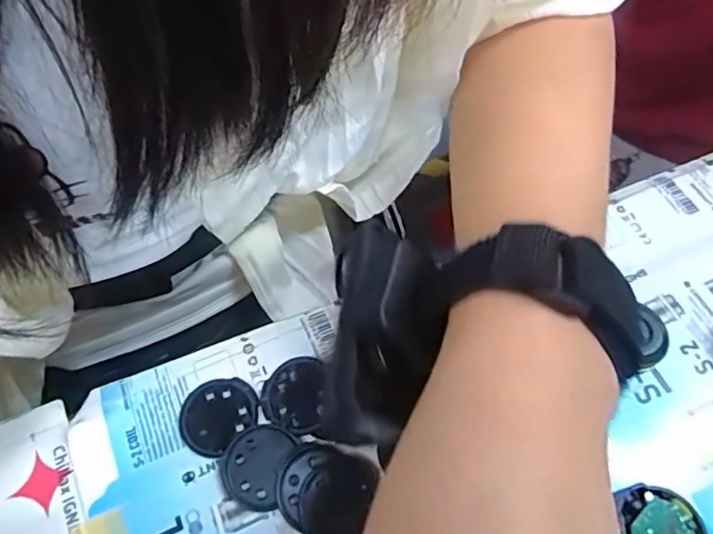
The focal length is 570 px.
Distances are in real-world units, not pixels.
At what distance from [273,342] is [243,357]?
1.4 centimetres

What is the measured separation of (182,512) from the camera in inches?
8.32

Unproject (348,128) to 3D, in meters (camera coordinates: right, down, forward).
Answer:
(-0.004, -0.056, 0.227)

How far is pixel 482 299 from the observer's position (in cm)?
14.5

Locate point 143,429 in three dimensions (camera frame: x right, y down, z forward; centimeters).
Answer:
(-8.3, 6.2, 22.4)

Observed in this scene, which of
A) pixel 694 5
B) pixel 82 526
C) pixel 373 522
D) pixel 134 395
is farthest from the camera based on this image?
pixel 694 5

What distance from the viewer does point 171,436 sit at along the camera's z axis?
0.736ft

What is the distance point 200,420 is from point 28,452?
64 millimetres

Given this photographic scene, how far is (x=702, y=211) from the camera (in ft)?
0.953

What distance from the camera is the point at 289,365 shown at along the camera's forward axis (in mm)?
234

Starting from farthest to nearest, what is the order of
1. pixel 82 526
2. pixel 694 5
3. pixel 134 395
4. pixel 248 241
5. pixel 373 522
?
pixel 694 5
pixel 248 241
pixel 134 395
pixel 82 526
pixel 373 522

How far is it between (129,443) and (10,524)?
46 millimetres

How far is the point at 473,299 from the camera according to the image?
0.480ft

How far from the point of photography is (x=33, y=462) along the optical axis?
0.707 feet

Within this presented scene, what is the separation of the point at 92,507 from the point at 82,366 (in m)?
0.076

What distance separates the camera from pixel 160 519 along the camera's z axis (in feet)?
0.688

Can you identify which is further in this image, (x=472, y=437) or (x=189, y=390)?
(x=189, y=390)

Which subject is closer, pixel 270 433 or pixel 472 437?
pixel 472 437

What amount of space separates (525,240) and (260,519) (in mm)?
140

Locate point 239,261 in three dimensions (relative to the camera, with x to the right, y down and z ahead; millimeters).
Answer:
(-55, -3, 267)

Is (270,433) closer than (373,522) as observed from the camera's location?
No

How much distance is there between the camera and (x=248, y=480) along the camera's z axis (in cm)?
21.5
